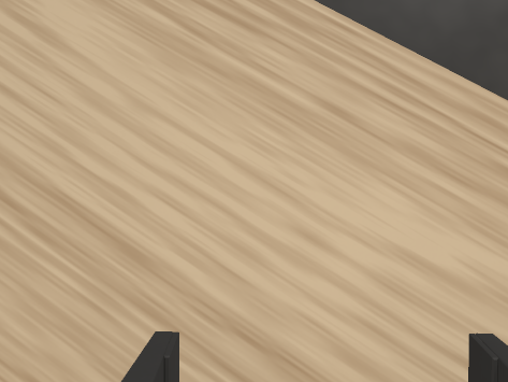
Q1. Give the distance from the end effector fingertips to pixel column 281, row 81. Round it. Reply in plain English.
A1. Looks like 8 cm.

